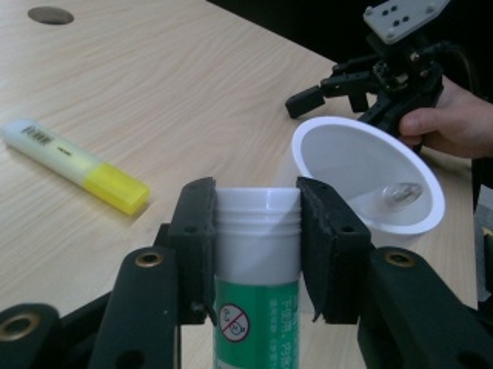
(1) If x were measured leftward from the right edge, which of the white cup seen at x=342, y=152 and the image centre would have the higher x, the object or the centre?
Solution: the centre
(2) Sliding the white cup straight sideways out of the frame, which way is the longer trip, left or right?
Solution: left
